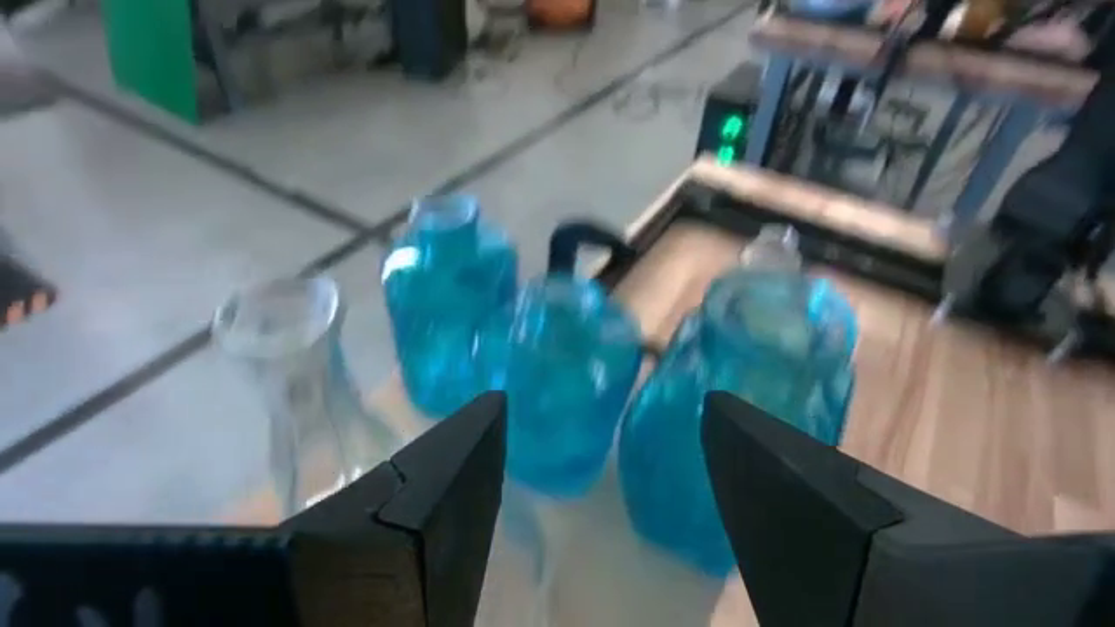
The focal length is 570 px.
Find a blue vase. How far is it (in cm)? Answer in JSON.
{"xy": [450, 263], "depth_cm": 24.5}
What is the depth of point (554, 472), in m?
0.249
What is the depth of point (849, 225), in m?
0.723
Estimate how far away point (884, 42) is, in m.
1.421
